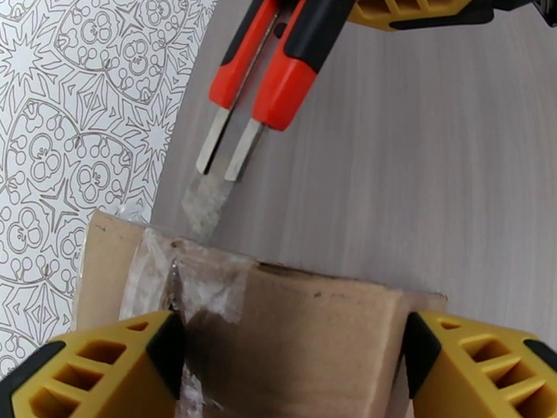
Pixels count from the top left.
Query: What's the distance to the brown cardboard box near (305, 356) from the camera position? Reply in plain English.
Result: Around 75mm.
